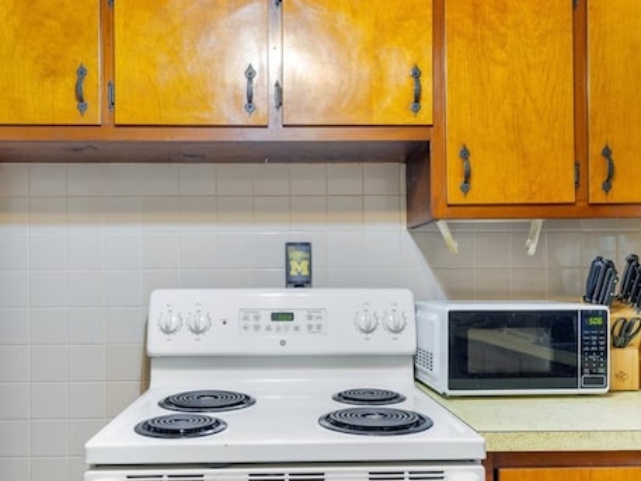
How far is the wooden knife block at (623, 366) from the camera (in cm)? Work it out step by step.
Opposite edges: (625, 347), (625, 391)
True size ≈ 12.0 cm
Apparent size = 391 − 347 = 44 px
Focal length ≈ 550 px
Depth = focal length × true size ÷ apparent size = 550 × 12.0 ÷ 44 = 150.0 cm
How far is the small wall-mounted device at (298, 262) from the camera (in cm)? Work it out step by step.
Opposite edges: (298, 241), (298, 288)
True size ≈ 14.3 cm
Apparent size = 288 − 241 = 47 px
Depth = focal length × true size ÷ apparent size = 550 × 14.3 ÷ 47 = 167.3 cm
